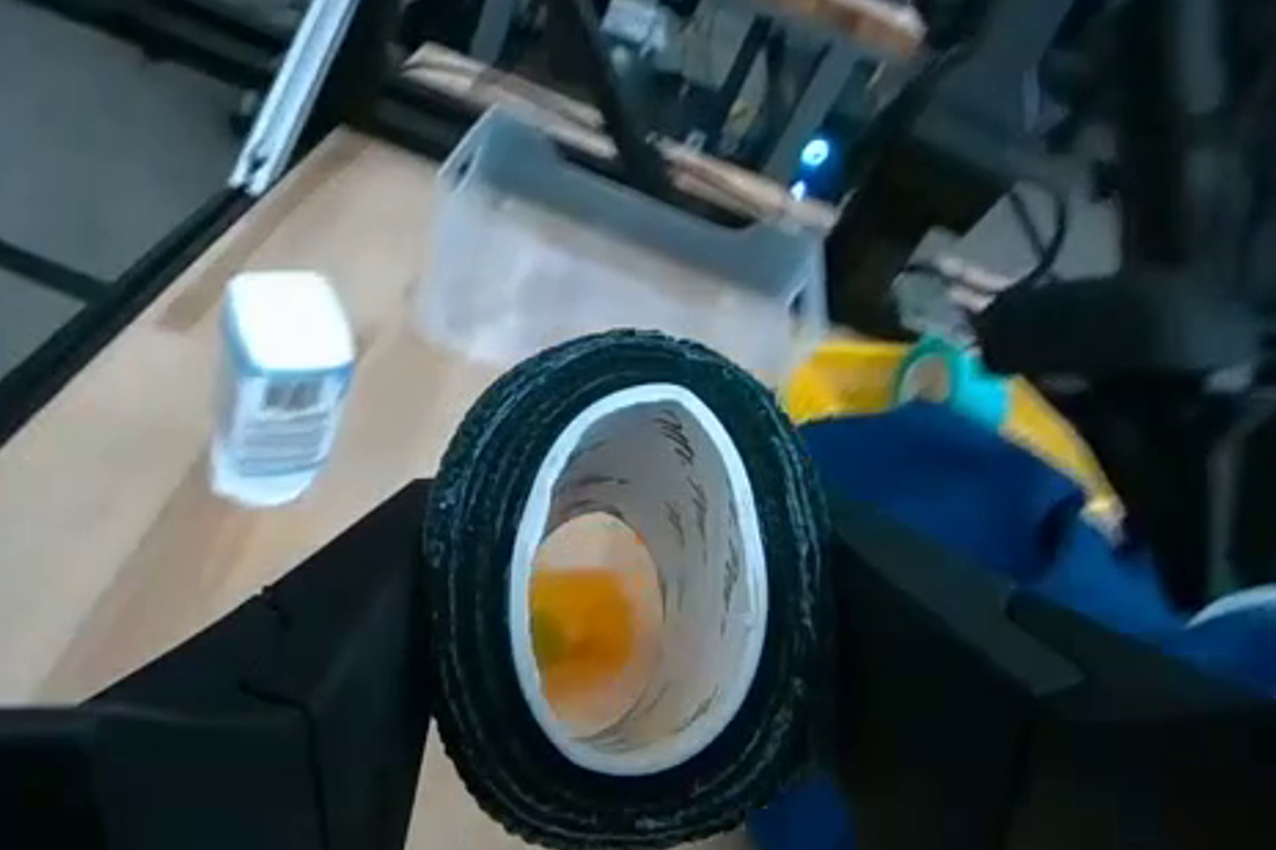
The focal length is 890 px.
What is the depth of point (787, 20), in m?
1.43
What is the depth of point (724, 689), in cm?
8.1
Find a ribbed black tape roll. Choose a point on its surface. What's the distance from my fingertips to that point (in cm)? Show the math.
Where the fingertips would meet: pixel (631, 527), depth ≈ 10.9 cm
Ribbed black tape roll: pixel (587, 810), depth ≈ 7.8 cm
Forward = object depth − fingertip depth = 7.8 − 10.9 = -3.1 cm
Right of the fingertips ≈ -0.7 cm
Down from the fingertips ≈ 1.9 cm
Straight-line distance = √(forward² + right² + down²) = √((-3.1)² + (-0.7)² + 1.9²) = 3.7 cm
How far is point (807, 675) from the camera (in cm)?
8.2
